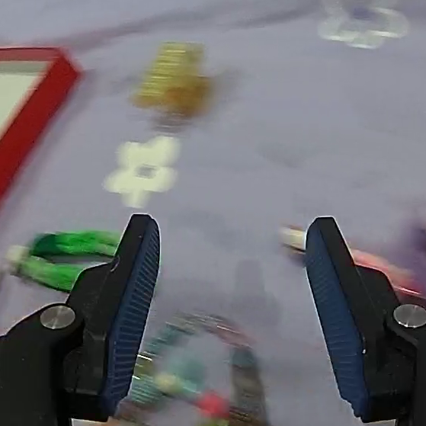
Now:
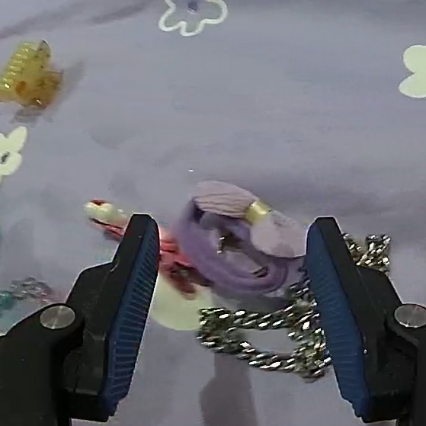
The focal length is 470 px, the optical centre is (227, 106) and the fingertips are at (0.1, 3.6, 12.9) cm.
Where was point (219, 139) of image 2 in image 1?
[420, 160]
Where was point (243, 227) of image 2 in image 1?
out of view
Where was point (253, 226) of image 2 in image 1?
out of view
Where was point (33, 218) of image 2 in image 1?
[199, 242]
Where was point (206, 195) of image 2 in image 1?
out of view
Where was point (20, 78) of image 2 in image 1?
[174, 83]
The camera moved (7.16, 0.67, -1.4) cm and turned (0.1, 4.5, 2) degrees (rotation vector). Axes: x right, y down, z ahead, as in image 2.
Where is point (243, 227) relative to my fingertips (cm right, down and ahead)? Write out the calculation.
Match in image 1: out of view, so can't triangulate
Estimated depth ≈ 16.4 cm
Right of the camera = (x - centre x) · depth / focal length = (243 - 227) · 16.4 / 470 = 0.6 cm
Down from the camera = (y - centre y) · depth / focal length = (227 - 106) · 16.4 / 470 = 4.2 cm
From the fingertips = (right, down, depth) - fingertips = (0.6, 4.2, 16.4) - (0.1, 3.6, 12.9) = (0.5, 0.6, 3.5) cm
If I closed now, would that point be between the fingertips? no
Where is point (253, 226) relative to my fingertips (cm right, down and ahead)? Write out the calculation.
Match in image 1: out of view, so can't triangulate
Estimated depth ≈ 16.0 cm
Right of the camera = (x - centre x) · depth / focal length = (253 - 227) · 16.0 / 470 = 0.9 cm
Down from the camera = (y - centre y) · depth / focal length = (226 - 106) · 16.0 / 470 = 4.1 cm
From the fingertips = (right, down, depth) - fingertips = (0.9, 4.1, 16.0) - (0.1, 3.6, 12.9) = (0.8, 0.5, 3.1) cm
If I closed now, would that point be between the fingertips? no
